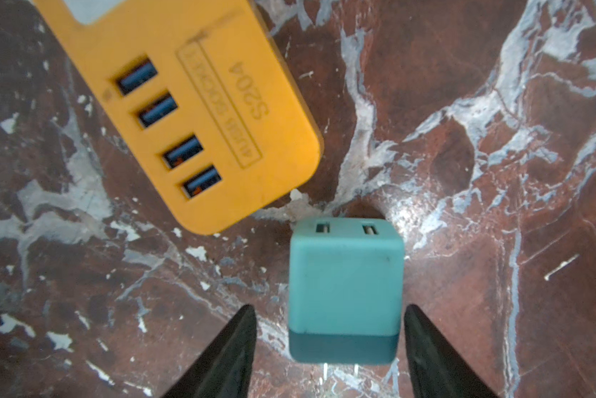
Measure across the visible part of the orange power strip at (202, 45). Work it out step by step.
Physical size ≈ 5.0 cm
Endpoints: (104, 110), (257, 9)
Size in pixels = √((257 − 104)² + (110 − 9)²) = 183 px
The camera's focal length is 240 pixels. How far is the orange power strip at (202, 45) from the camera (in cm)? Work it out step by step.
Depth = focal length × physical size ÷ size in pixels = 240 × 5.0 ÷ 183 = 6.6 cm
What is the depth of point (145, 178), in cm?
10.2
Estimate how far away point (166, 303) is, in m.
0.11
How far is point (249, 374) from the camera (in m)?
0.09
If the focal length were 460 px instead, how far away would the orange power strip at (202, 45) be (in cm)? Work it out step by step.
Depth = focal length × physical size ÷ size in pixels = 460 × 5.0 ÷ 183 = 12.6 cm
